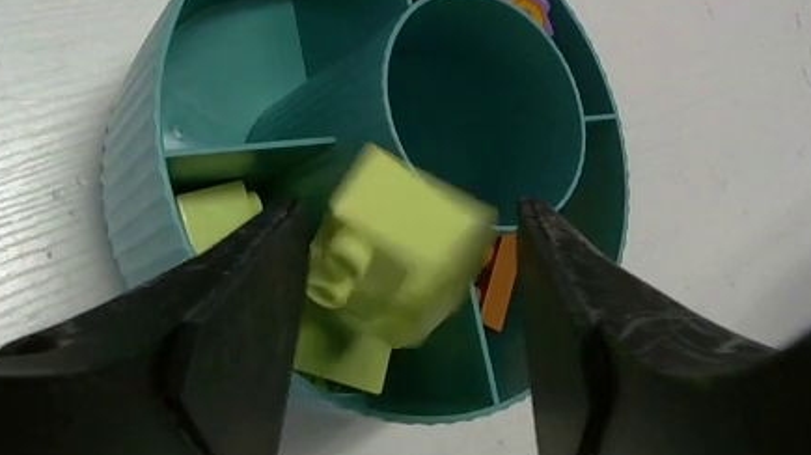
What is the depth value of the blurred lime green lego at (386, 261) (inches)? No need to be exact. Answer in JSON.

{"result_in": 6}

